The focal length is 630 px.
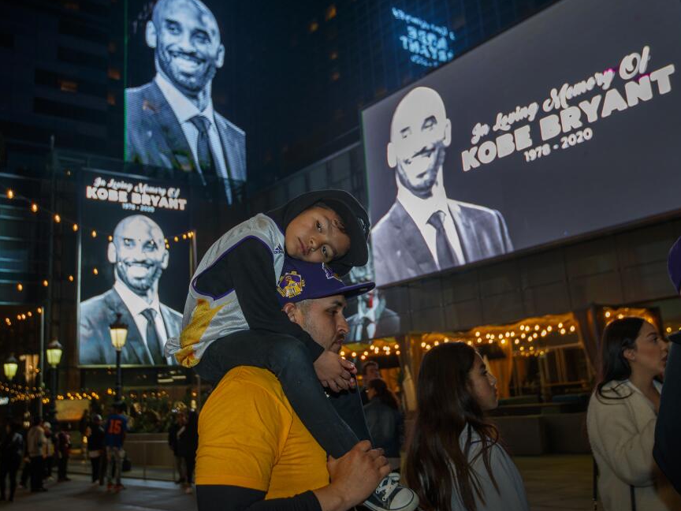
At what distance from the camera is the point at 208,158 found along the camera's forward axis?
45660 millimetres

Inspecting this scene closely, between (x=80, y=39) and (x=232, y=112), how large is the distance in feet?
62.0

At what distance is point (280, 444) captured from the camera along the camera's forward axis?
1.93 metres

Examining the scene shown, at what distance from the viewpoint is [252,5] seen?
6704cm

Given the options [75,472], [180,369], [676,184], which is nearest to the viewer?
[676,184]

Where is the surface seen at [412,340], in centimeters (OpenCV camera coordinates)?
(284, 334, 2531)

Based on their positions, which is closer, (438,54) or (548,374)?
(548,374)

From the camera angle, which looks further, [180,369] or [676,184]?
[180,369]

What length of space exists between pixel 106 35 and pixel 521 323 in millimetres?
54578

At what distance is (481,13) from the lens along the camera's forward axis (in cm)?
4401

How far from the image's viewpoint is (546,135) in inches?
751

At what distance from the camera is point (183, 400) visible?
31.6 meters

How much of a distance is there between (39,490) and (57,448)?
4.01 m

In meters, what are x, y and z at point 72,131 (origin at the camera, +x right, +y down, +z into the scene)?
(-25.27, -11.72, 58.78)

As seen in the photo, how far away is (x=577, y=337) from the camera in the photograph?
23.6m

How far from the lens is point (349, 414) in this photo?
249 centimetres

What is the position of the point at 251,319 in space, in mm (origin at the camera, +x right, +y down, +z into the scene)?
(-329, 237, 2346)

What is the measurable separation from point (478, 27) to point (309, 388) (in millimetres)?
46483

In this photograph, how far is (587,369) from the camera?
75.8 ft

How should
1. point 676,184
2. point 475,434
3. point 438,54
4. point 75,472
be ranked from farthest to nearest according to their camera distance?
point 438,54 → point 75,472 → point 676,184 → point 475,434

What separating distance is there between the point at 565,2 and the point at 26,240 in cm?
3003

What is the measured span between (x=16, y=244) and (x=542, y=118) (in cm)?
2903

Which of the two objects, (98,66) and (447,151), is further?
(98,66)
